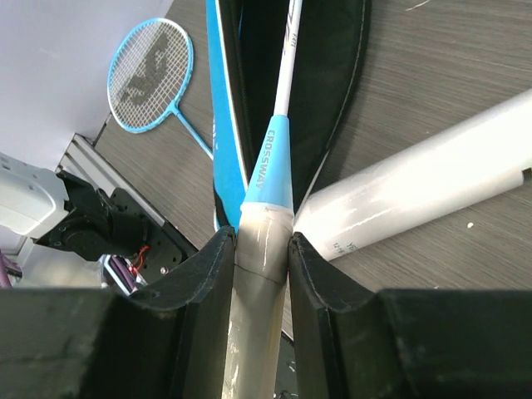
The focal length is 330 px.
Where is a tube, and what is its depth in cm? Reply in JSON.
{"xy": [479, 160], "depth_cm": 23.5}
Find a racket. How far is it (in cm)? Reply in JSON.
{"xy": [150, 71], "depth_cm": 56.1}
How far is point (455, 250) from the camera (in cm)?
28.2
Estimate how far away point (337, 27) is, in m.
0.38
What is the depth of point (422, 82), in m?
0.33
